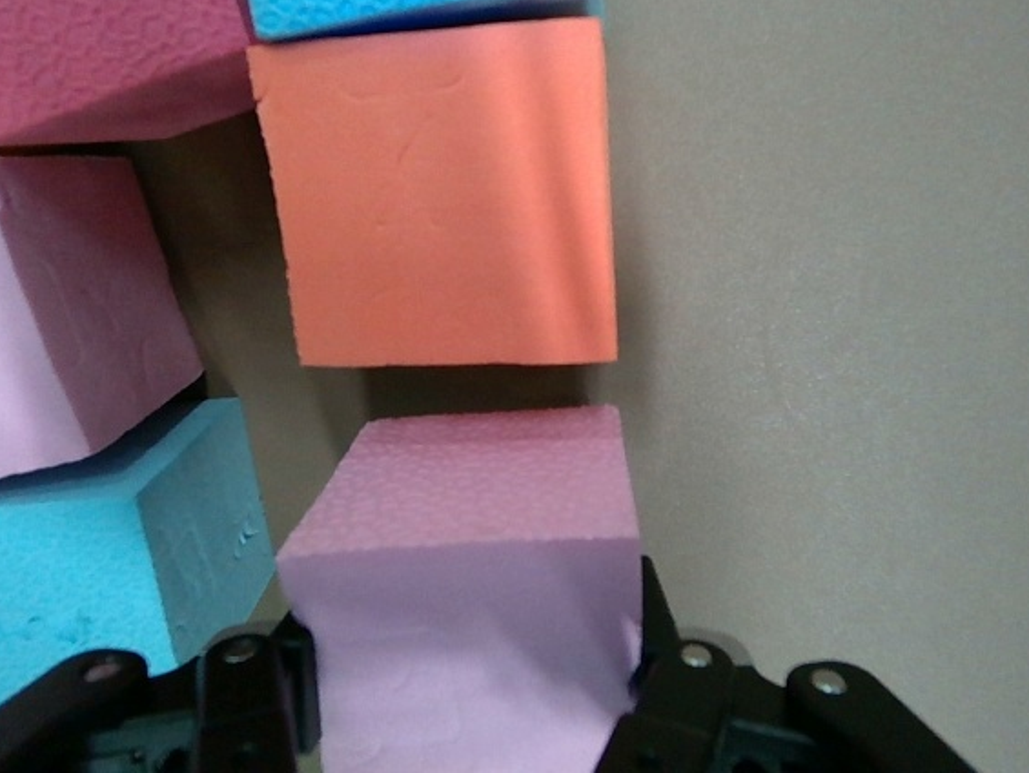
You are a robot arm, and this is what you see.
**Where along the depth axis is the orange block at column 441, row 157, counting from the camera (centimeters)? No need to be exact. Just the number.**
12

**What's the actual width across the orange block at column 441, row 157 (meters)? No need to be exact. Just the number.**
0.06

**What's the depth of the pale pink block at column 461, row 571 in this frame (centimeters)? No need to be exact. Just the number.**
12

